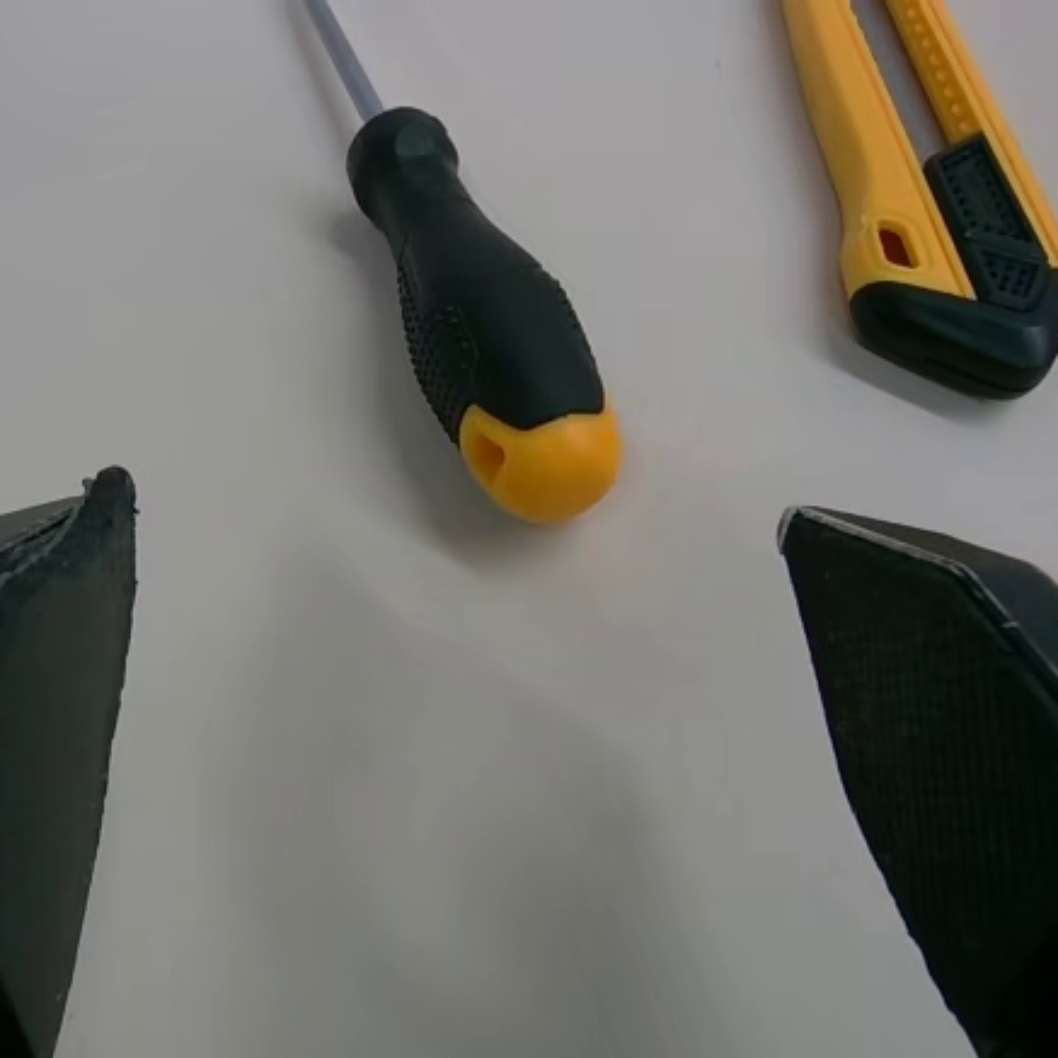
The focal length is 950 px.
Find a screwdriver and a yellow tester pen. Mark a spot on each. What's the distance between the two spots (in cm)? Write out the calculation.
Screwdriver: pixel (507, 374), depth ≈ 14.0 cm
Yellow tester pen: pixel (959, 260), depth ≈ 16.0 cm
Offset across the image ≈ 8.3 cm
Depth offset = 16.0 - 14.0 = 2.0 cm
Distance = √(offset across the image² + depth offset²) = √(8.3² + 2.0²) = 8.5 cm
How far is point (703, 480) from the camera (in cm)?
14.0
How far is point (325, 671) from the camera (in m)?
0.13
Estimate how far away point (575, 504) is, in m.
0.14
